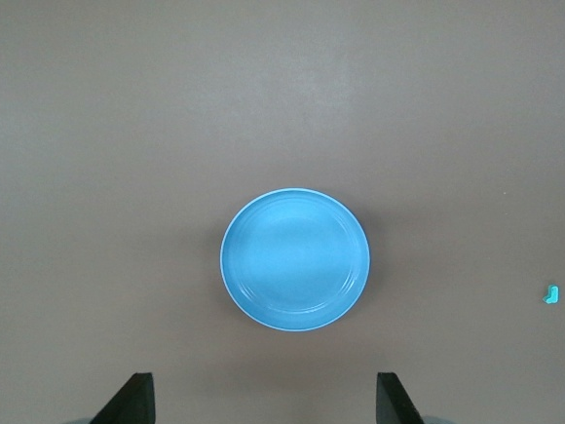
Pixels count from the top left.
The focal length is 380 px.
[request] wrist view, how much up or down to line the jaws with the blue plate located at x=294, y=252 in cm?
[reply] Up 1.1 cm.
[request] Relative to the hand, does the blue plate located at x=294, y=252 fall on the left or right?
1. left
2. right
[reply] 2
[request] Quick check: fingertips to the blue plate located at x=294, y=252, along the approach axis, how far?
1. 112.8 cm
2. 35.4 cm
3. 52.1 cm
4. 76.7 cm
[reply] 2
